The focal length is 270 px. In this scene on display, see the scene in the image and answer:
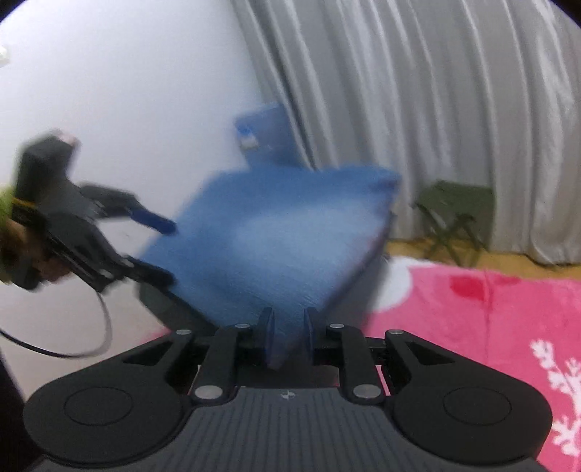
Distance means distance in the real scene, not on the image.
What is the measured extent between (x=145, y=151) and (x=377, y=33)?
1.041 metres

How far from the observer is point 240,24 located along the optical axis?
1006mm

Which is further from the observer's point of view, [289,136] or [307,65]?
[289,136]

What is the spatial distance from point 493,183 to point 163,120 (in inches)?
53.22

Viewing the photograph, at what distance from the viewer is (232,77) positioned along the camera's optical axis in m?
1.093

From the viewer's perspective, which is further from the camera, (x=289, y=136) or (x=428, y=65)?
(x=289, y=136)

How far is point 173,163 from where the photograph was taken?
1025mm

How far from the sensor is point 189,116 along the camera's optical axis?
1005 millimetres

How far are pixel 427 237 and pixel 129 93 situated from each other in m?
1.432

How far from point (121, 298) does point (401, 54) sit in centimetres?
150.9

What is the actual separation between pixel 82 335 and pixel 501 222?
1.685 metres

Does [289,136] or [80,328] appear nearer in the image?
[80,328]

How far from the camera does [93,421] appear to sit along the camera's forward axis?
0.124ft

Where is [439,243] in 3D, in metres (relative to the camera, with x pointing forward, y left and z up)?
(0.982, -0.617, 0.028)

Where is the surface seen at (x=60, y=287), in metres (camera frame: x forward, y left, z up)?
(0.653, 0.760, -0.123)

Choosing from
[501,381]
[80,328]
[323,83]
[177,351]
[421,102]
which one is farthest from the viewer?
[323,83]

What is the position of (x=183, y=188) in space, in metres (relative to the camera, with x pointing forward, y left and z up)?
(1.099, 0.460, 0.272)

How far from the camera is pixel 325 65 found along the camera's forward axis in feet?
3.205

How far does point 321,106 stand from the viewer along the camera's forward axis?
42.70 inches

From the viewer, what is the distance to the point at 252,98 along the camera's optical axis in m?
1.214

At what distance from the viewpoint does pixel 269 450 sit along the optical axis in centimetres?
4.0

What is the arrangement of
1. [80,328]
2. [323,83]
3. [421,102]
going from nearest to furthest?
[80,328]
[421,102]
[323,83]

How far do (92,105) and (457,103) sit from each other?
136.9 centimetres
